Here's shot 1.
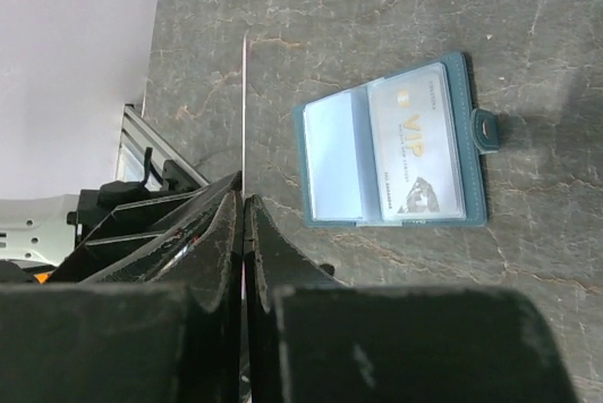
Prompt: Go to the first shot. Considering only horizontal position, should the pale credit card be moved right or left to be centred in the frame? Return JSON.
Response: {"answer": "left"}

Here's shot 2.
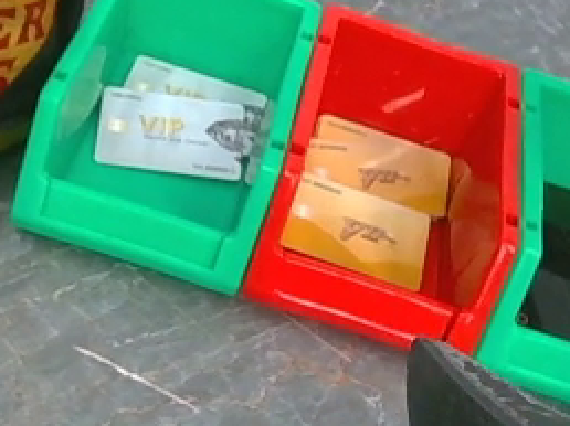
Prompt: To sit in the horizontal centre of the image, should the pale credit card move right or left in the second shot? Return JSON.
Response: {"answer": "right"}

